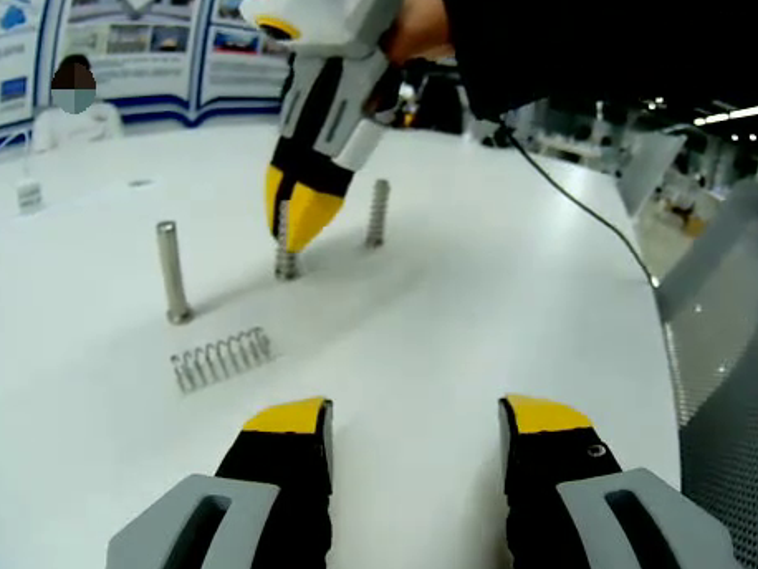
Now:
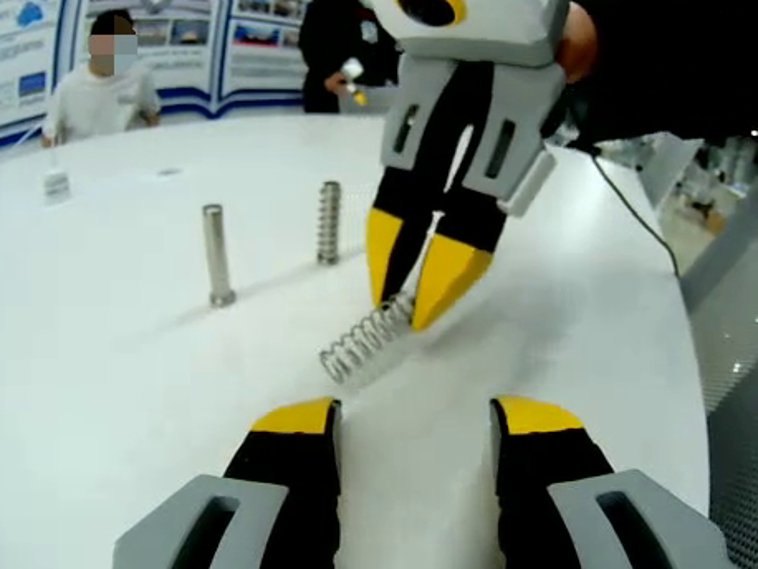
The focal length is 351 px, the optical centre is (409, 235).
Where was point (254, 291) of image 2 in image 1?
[212, 308]
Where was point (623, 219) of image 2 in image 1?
[594, 226]
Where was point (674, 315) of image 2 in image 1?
[647, 326]
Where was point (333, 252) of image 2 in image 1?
[291, 267]
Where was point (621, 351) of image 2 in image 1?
[588, 367]
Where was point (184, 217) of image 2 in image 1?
[146, 232]
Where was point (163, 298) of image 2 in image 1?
[123, 314]
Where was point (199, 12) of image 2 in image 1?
[179, 18]
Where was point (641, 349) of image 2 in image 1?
[609, 365]
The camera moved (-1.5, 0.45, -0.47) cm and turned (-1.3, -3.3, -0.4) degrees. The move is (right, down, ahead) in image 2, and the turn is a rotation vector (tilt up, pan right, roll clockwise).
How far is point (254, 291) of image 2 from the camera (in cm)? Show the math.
In image 1: (212, 308)
Lens distortion: too large to triangulate
Depth by eye ≈ 19.9 cm
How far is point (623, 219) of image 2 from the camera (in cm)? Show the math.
In image 1: (594, 226)
Lens distortion: too large to triangulate
Depth by eye ≈ 49.2 cm
